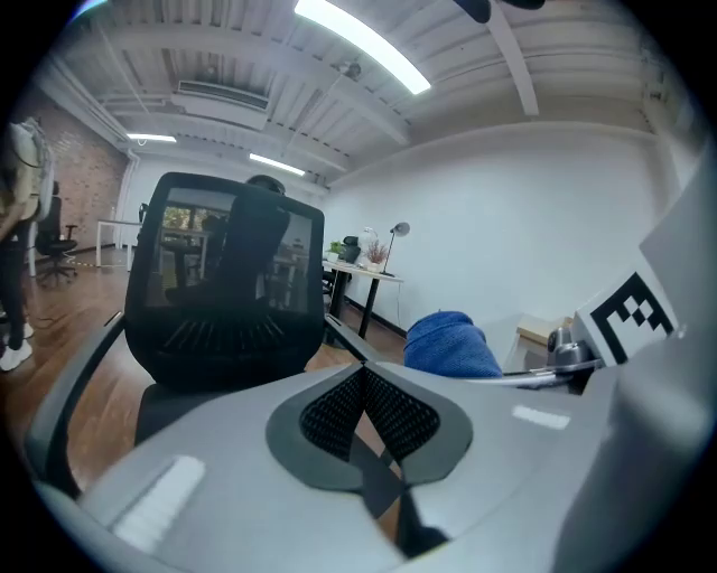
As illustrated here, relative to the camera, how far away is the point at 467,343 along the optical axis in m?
0.125

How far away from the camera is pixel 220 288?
1.068 feet

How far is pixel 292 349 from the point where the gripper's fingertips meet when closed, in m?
0.400

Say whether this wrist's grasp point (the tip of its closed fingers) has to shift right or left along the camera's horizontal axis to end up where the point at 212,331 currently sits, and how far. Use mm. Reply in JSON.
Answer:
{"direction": "left", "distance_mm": 346}

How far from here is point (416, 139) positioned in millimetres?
1958

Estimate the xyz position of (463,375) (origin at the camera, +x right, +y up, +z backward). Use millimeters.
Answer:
(81, -73, -109)

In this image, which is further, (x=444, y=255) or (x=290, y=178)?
(x=290, y=178)

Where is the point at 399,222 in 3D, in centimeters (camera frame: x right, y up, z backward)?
(57.1, 83.9, -229.0)

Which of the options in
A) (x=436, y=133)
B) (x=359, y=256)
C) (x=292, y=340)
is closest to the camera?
(x=292, y=340)

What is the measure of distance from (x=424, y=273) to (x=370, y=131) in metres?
2.557

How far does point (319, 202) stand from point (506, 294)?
4.806 m

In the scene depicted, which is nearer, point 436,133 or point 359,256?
point 436,133

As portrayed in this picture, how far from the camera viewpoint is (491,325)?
131.1 centimetres

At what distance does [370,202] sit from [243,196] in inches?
108.48

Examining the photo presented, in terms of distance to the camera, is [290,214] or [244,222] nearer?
[244,222]

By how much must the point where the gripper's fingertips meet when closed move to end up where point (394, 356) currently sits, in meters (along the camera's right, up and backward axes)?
(0.344, -0.687, -1.451)

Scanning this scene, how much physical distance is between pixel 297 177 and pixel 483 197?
427.1cm

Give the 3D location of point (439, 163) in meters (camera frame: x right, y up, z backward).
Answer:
(1.031, 1.505, -1.791)

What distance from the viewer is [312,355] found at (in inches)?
18.95

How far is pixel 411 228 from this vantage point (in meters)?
2.122

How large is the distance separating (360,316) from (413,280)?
97.8cm

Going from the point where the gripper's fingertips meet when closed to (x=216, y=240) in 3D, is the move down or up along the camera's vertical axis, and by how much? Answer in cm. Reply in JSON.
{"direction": "up", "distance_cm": 15.1}

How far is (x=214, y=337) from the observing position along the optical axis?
31.3 centimetres

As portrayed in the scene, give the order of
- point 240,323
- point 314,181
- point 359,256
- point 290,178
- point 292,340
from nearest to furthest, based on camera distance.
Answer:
point 240,323
point 292,340
point 359,256
point 290,178
point 314,181

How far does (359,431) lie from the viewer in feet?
2.320

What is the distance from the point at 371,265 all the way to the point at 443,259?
0.904 metres

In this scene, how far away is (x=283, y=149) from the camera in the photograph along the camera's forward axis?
116.03 inches
